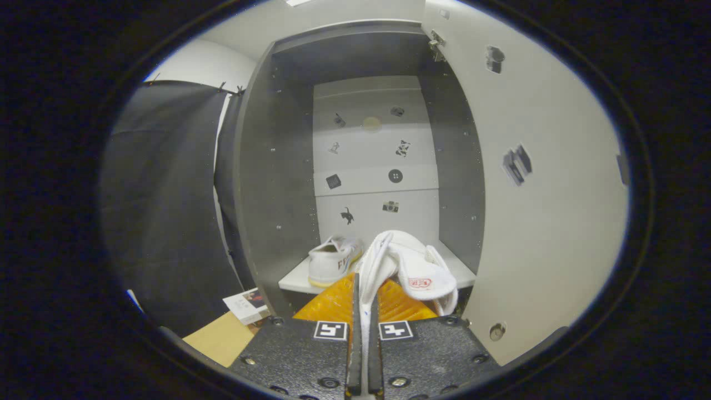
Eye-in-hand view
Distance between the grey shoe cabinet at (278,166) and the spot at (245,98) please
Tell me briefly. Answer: Around 6.9 in, point to point.
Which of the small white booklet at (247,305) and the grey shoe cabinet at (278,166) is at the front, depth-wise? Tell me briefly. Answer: I'd say the grey shoe cabinet.
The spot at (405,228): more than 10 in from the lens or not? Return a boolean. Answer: True
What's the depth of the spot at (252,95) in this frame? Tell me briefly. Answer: It's roughly 8.5 in from the lens.
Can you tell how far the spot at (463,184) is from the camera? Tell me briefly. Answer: It's roughly 11.4 in from the lens.
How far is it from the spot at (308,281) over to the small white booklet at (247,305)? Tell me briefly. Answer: Somewhere around 14.8 in.
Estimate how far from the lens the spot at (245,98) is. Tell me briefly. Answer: About 8.2 in.
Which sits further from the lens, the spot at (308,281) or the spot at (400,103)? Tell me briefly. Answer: Probably the spot at (400,103).
